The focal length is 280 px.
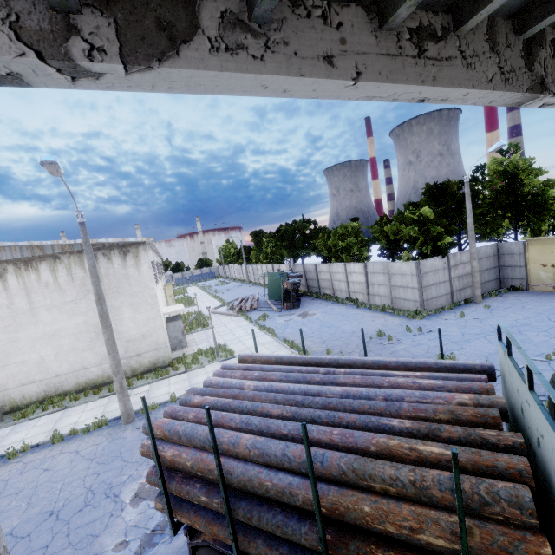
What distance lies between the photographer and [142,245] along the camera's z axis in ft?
55.0

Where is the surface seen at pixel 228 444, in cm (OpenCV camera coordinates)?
(-73, 249, 414)

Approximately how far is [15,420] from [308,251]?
34.4 meters

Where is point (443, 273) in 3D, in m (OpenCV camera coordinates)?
(11.98, -0.28, 20.02)

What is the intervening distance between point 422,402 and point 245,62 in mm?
4779

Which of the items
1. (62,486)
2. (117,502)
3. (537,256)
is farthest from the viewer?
(537,256)

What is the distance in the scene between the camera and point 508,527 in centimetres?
257

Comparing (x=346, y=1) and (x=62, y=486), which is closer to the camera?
(x=346, y=1)

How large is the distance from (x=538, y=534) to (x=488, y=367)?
2779mm

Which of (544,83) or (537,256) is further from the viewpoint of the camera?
(537,256)

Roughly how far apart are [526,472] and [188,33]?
192 inches

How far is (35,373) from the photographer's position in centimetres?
1509

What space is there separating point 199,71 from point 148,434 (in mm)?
5556

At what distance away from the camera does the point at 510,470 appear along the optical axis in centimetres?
282

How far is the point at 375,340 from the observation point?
53.2 feet

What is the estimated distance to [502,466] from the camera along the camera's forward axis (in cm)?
286

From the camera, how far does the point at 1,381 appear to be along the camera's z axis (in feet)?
47.8

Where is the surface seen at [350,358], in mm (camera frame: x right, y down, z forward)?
(1583, 1752, 5996)

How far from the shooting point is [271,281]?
32.6m

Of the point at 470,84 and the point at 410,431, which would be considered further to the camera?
the point at 410,431

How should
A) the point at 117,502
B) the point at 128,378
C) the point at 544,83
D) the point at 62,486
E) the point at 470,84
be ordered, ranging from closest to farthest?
the point at 470,84
the point at 544,83
the point at 117,502
the point at 62,486
the point at 128,378

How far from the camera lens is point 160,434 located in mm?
4844

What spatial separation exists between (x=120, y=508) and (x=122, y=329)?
10.7 m
